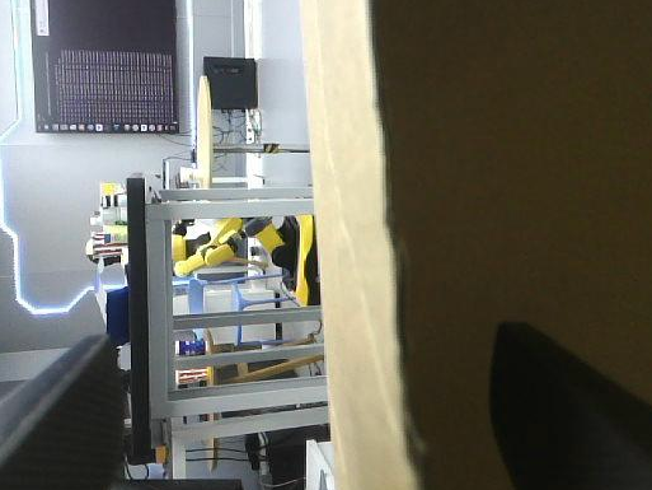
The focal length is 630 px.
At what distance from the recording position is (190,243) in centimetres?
330.9

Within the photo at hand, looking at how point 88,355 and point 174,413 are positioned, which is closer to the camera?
point 88,355

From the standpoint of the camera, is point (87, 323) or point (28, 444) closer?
point (28, 444)

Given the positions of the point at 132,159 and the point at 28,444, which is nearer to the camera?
the point at 28,444

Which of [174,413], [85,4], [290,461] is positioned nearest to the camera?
[174,413]

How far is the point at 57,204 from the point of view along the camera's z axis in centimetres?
452.4

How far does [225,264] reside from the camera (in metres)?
3.560

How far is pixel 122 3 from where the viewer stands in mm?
4297

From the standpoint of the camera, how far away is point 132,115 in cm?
451.3

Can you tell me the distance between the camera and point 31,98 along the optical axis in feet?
14.161

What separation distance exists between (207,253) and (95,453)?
3.253 metres

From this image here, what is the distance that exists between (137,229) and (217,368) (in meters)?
0.841

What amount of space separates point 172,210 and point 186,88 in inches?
125.27

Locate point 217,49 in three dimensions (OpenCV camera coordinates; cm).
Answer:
(-79.6, -144.7, 454.5)

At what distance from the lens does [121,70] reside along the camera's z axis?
441.8cm

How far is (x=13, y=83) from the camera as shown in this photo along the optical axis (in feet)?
13.993

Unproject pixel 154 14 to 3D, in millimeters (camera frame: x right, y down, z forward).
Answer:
(-1225, -1646, 4380)

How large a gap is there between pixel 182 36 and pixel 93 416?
4734 millimetres

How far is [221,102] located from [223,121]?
0.459ft

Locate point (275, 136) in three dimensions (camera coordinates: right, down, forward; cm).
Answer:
(-34.0, -72.5, 415.8)

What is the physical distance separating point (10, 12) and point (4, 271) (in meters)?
1.836

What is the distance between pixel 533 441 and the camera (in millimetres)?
105

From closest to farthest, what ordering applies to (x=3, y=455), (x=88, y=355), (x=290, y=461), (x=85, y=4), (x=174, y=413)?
(x=3, y=455), (x=88, y=355), (x=174, y=413), (x=290, y=461), (x=85, y=4)
